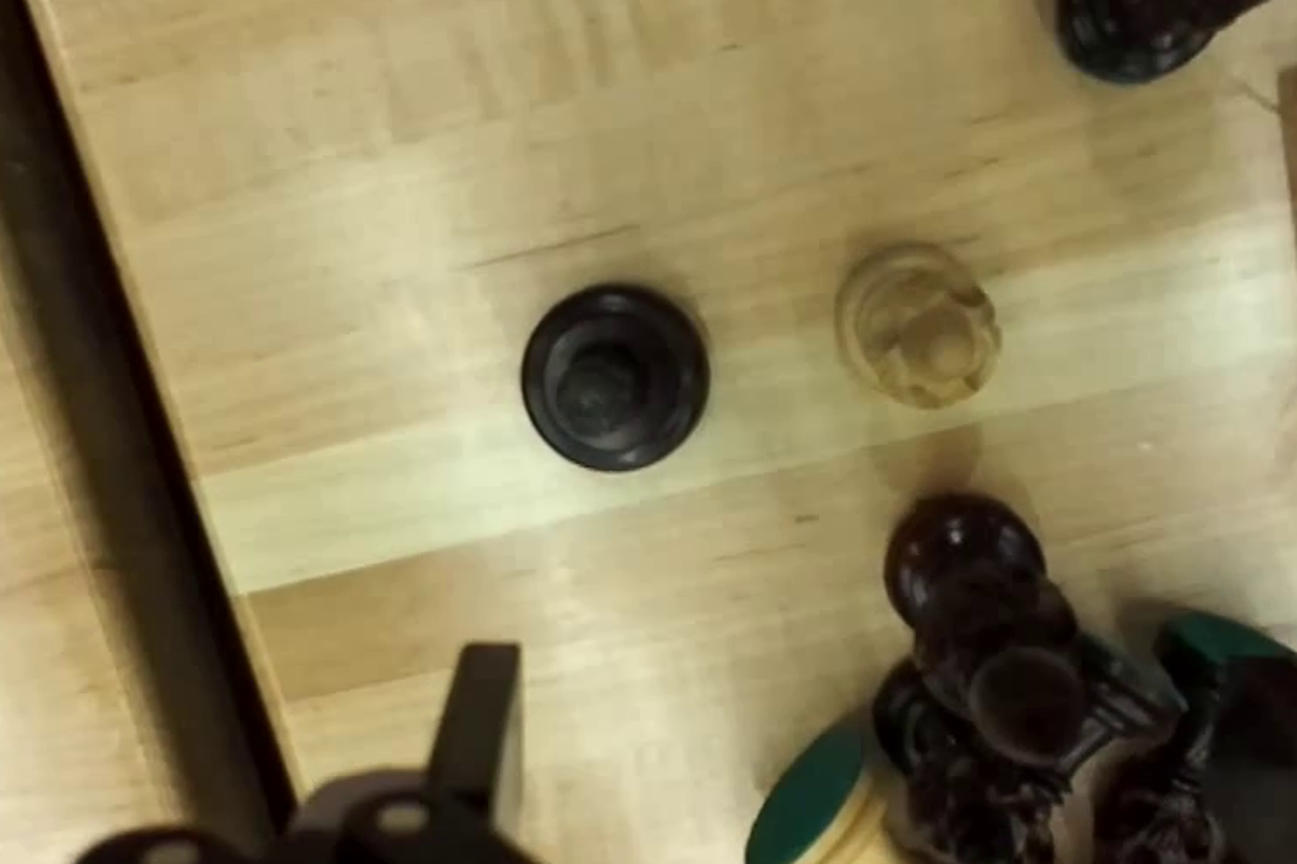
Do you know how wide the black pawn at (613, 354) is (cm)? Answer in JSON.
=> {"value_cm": 3.5}
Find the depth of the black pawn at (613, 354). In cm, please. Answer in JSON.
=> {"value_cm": 23.5}
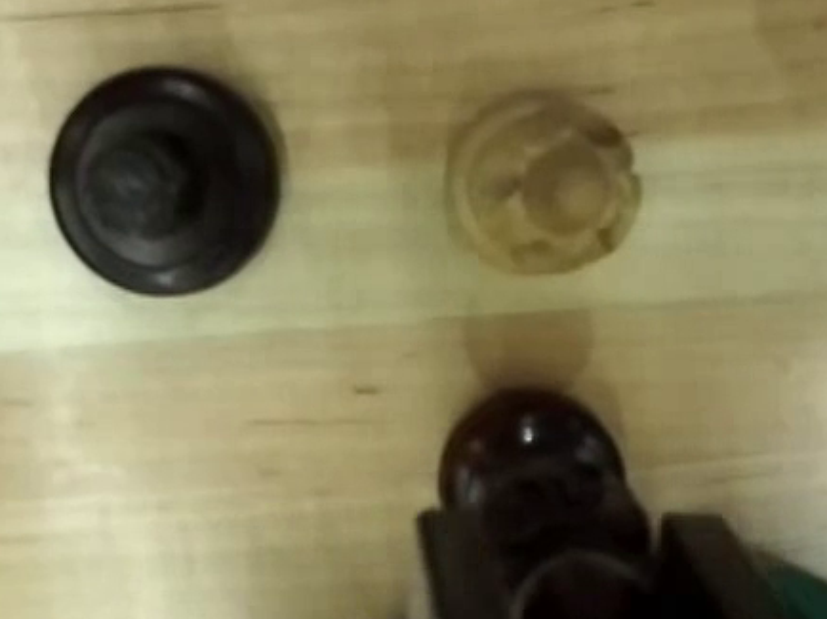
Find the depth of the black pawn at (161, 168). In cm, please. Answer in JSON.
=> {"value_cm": 21.4}
